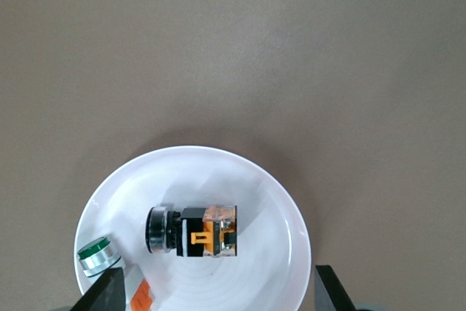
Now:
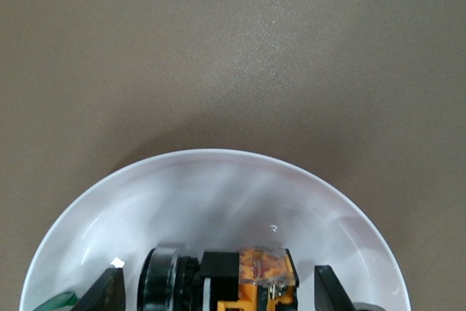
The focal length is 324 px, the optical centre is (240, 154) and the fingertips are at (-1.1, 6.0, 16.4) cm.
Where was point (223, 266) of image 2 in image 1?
[194, 213]
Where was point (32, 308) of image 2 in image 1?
[79, 248]
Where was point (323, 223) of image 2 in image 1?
[259, 191]
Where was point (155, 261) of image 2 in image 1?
[154, 214]
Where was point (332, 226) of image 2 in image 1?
[263, 192]
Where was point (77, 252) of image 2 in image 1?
[106, 213]
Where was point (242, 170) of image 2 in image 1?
[208, 158]
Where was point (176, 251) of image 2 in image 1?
[166, 208]
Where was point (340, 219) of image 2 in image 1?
[268, 188]
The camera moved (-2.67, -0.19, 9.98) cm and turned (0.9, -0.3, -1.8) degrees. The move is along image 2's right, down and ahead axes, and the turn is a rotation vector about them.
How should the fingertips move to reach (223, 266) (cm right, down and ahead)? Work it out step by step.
In image 1: (194, 213)
Lens distortion: small
With the camera's turn undone = (194, 213) rotated by (-0.9, 0.3, 1.8) degrees = (194, 217)
Shift in y = 217 - 266 = -49 px
Pixels from centre = 217 - 154 = 63 px
Depth = (focal length * move down - pixels from centre * move ahead) / shift = (324 * (-0.19) - 63 * 9.98) / (-49) = (-61.56 - 628.74) / (-49) = -690.3 / (-49) = 14.1 cm
Right of the camera = (x - centre x) * depth / focal length = (223 - 240) * 14.1 / 324 = -0.7 cm
Down from the camera = (y - centre y) * depth / focal length = (266 - 154) * 14.1 / 324 = 4.9 cm
Offset = (right, down, depth) - fingertips = (-0.7, 4.9, 14.1) - (-1.1, 6.0, 16.4) = (0.4, -1.1, -2.3) cm
Would the fingertips close on that exact spot? maybe
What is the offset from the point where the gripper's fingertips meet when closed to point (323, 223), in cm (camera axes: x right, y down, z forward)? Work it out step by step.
In image 1: (259, 191)
Lens distortion: small
With the camera's turn undone = (259, 191) rotated by (-0.9, 0.3, 1.8) degrees = (259, 197)
Shift in x = 259 - 323 = -64 px
Pixels from centre = 259 - 240 = 19 px
Depth = (focal length * move right - pixels from centre * move ahead) / shift = (324 * (-2.67) - 19 * 9.98) / (-64) = (-865.08 - 189.62) / (-64) = -1054.7 / (-64) = 16.5 cm
Right of the camera = (x - centre x) * depth / focal length = (323 - 240) * 16.5 / 324 = 4.2 cm
Down from the camera = (y - centre y) * depth / focal length = (223 - 154) * 16.5 / 324 = 3.5 cm
Offset = (right, down, depth) - fingertips = (4.2, 3.5, 16.5) - (-1.1, 6.0, 16.4) = (5.3, -2.5, 0.1) cm
Would the fingertips close on that exact spot? no
